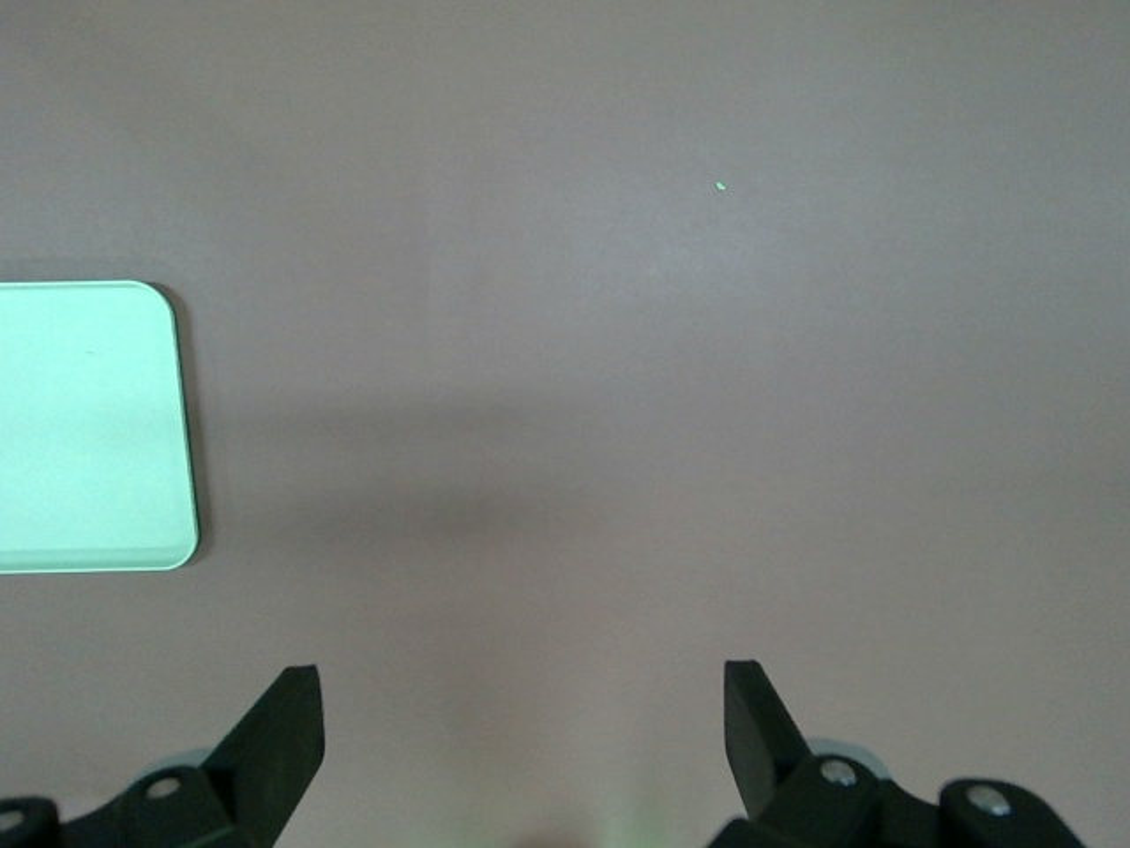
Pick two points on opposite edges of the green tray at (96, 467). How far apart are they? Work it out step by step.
Actual span ~ 27.1 cm
Edge pixels: (98, 281), (98, 571)
Apparent span = 571 - 281 = 290 px
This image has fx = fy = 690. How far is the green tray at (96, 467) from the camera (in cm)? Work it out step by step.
Distance = focal length * actual span / apparent span = 690 * 27.1 / 290 = 64.5 cm
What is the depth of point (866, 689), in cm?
66.8
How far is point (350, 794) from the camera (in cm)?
69.1
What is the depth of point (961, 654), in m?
0.662
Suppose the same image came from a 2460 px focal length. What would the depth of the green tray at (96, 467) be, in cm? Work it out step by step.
Distance = focal length * actual span / apparent span = 2460 * 27.1 / 290 = 229.9 cm
